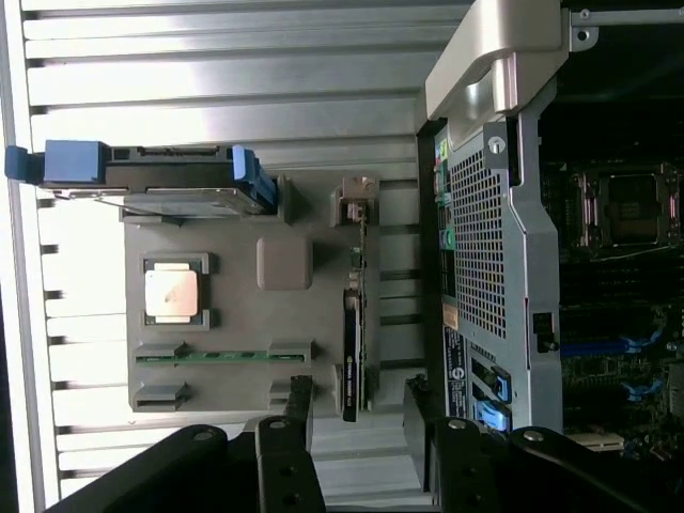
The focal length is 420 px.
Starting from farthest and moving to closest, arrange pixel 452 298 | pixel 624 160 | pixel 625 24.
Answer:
pixel 624 160 > pixel 452 298 > pixel 625 24

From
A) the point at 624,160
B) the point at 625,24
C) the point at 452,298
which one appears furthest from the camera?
the point at 624,160

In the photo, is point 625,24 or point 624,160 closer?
point 625,24

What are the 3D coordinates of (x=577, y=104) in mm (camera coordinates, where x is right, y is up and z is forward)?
(200, 133, 352)

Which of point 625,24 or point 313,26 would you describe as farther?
point 313,26

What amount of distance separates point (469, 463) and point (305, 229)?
0.956ft

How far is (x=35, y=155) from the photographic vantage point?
8.15 inches

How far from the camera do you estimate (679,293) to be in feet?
1.173

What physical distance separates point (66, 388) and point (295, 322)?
212 mm

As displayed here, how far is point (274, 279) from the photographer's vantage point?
0.225m

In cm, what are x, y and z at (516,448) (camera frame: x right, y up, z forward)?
(4.0, -4.2, 9.4)

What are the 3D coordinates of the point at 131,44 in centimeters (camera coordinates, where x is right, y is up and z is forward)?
(-18.2, 18.9, 36.2)

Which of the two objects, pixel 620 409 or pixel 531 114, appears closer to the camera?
pixel 531 114

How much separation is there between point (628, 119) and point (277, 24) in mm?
313

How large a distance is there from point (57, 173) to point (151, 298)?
15.7 cm

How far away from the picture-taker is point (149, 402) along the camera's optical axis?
1.122ft

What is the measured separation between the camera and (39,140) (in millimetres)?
362

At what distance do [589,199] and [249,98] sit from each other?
0.303 metres

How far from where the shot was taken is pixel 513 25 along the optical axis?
0.201 m

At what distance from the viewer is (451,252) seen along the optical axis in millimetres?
323

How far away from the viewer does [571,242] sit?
35.7 cm

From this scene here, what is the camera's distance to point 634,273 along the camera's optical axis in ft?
1.171

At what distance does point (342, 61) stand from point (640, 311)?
13.29 inches
